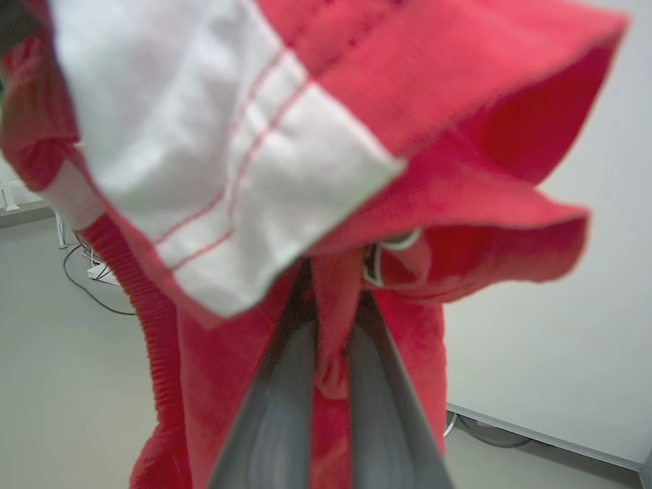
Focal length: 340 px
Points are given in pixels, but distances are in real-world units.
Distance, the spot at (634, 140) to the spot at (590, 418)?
18.4 in

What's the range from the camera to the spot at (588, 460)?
24.9 in

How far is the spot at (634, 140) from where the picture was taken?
16.5 in

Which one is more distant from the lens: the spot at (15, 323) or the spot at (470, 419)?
the spot at (15, 323)

